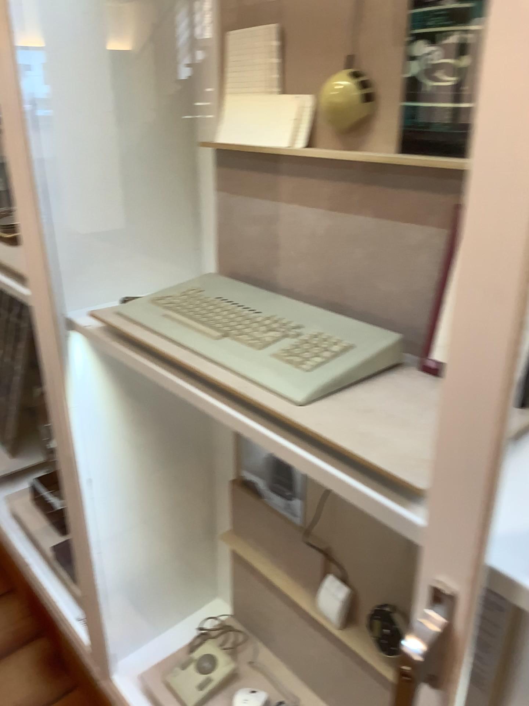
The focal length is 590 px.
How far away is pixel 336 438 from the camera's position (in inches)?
27.4

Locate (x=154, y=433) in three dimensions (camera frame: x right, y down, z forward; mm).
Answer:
(-222, 178, 1196)

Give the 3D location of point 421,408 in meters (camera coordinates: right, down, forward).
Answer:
(0.21, 0.08, 0.77)

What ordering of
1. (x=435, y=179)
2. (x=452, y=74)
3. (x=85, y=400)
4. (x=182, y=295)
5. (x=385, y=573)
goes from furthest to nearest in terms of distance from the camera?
1. (x=85, y=400)
2. (x=385, y=573)
3. (x=182, y=295)
4. (x=435, y=179)
5. (x=452, y=74)

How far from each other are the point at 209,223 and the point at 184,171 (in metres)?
0.13

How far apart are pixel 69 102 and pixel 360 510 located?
2.84 ft

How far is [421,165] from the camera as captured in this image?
733 mm

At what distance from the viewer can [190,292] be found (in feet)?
3.46

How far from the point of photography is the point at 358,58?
0.88 metres

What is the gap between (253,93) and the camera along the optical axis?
40.0 inches

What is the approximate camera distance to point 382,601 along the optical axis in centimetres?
116

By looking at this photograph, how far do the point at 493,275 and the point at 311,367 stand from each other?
31 cm

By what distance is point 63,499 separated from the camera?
4.33 ft

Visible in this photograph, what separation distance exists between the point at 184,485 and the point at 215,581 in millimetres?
327

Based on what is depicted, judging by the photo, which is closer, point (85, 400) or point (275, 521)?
point (275, 521)

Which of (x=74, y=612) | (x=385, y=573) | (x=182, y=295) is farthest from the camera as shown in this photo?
(x=74, y=612)

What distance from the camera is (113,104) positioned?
1121mm

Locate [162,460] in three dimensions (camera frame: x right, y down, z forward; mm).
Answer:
(-223, 255, 1301)

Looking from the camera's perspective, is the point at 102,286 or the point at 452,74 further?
the point at 102,286

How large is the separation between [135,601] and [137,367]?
86 cm

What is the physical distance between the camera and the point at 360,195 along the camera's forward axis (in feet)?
3.00

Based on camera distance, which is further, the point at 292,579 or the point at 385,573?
the point at 385,573

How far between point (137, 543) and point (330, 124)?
110 centimetres
